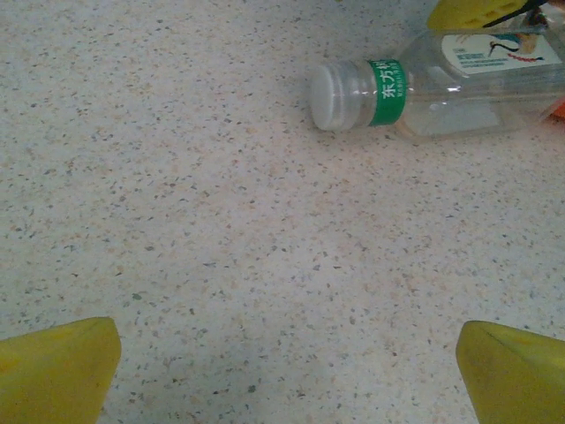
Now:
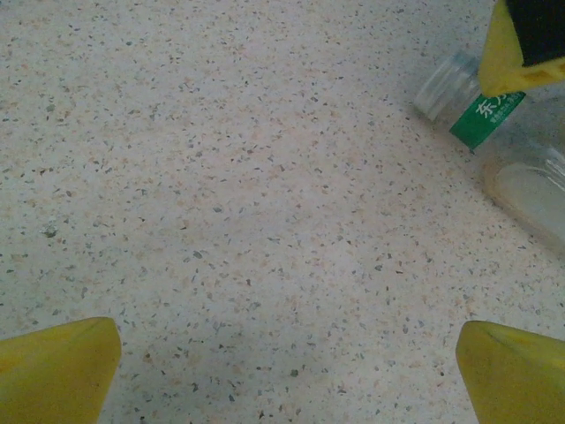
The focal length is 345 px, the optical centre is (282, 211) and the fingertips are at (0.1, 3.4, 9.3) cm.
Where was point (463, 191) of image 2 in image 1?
[386, 176]
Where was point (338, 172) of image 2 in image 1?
[262, 185]
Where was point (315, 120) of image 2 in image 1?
[232, 140]
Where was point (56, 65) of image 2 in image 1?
out of view
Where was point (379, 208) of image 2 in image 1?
[307, 211]
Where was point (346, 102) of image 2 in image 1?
[259, 117]
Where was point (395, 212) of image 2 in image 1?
[323, 211]
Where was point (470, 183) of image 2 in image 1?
[391, 167]
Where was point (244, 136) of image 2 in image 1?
[164, 171]
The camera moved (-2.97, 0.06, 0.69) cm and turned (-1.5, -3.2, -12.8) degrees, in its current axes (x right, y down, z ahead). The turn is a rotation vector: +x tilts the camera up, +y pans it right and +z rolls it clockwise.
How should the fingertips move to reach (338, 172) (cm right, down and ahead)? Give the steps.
In image 1: (262, 185)
Lens distortion: small
With the camera's turn undone = (262, 185) rotated by (1.5, 3.2, 12.8) degrees = (288, 174)
Parallax in x = 288 - 338 = -50 px
Pixels from centre = 288 - 282 = 6 px
Depth = (focal length * move right - pixels from centre * move ahead) / parallax = (345 * (-2.97) - 6 * 0.69) / (-50) = (-1024.65 - 4.14) / (-50) = -1028.79 / (-50) = 20.6 cm
Right of the camera = (x - centre x) * depth / focal length = (338 - 282) * 20.6 / 345 = 3.3 cm
Down from the camera = (y - centre y) * depth / focal length = (172 - 211) * 20.6 / 345 = -2.3 cm
Offset = (right, down, depth) - fingertips = (3.3, -2.3, 20.6) - (0.1, 3.4, 9.3) = (3.2, -5.7, 11.3) cm
If I closed now, would that point be between the fingertips? no
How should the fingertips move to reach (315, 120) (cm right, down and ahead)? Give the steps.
In image 1: (232, 140)
Lens distortion: small
With the camera's turn undone = (232, 140) rotated by (1.5, 3.2, 12.8) degrees = (269, 124)
Parallax in x = 269 - 315 = -46 px
Pixels from centre = 269 - 282 = -13 px
Depth = (focal length * move right - pixels from centre * move ahead) / parallax = (345 * (-2.97) - (-13) * 0.69) / (-46) = (-1024.65 - (-8.97)) / (-46) = -1015.68 / (-46) = 22.1 cm
Right of the camera = (x - centre x) * depth / focal length = (315 - 282) * 22.1 / 345 = 2.1 cm
Down from the camera = (y - centre y) * depth / focal length = (120 - 211) * 22.1 / 345 = -5.8 cm
Offset = (right, down, depth) - fingertips = (2.1, -5.8, 22.1) - (0.1, 3.4, 9.3) = (2.0, -9.2, 12.8) cm
If I closed now, would that point be between the fingertips? no
